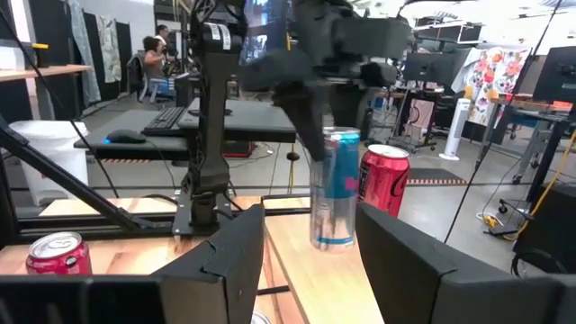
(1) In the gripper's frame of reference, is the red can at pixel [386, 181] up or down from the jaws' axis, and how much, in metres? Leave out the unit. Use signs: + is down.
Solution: 0.100
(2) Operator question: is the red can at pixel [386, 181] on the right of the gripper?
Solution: Yep
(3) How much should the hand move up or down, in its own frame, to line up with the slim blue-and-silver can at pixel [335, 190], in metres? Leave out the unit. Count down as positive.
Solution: 0.082
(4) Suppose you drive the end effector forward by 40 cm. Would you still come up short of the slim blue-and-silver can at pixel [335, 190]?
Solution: Nope
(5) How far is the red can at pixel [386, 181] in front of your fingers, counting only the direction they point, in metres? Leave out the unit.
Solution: 0.254
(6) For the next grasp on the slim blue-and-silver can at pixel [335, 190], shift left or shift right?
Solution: right
